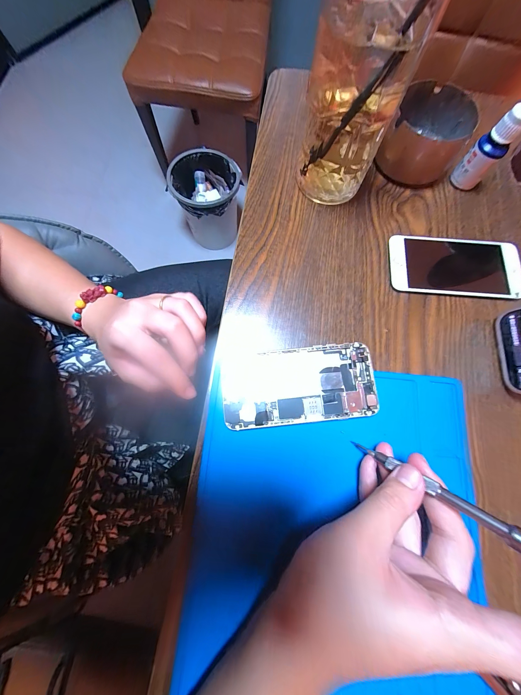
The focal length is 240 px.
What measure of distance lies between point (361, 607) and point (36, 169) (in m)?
2.18

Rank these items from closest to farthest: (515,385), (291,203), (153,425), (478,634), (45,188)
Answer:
(478,634)
(515,385)
(291,203)
(153,425)
(45,188)

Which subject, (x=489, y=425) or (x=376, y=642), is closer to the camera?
(x=376, y=642)

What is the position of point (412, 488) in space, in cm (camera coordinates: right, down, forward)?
(9.8, 9.1, 15.7)

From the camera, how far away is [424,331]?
0.24 metres

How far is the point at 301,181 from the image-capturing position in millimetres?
277

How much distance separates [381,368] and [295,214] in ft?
0.62

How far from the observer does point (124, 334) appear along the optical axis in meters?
0.20

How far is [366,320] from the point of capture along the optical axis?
0.24 metres

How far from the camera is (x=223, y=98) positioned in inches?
30.65

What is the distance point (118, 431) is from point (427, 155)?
0.52m

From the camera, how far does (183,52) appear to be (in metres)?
0.83

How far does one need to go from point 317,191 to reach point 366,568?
0.32 m

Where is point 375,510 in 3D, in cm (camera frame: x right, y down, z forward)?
(7.1, 10.0, 15.0)

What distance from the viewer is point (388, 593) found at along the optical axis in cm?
12.5

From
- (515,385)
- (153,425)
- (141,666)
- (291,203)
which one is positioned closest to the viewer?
(515,385)

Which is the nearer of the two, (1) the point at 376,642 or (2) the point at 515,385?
(1) the point at 376,642

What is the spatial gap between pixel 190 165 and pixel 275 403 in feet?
3.60

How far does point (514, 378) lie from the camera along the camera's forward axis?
0.22m

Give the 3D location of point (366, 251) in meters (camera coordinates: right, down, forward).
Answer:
(0.115, -0.104, 0.264)

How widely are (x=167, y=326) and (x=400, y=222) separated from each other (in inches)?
10.70

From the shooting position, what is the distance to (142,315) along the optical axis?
21.0 centimetres

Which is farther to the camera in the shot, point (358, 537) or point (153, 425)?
point (153, 425)
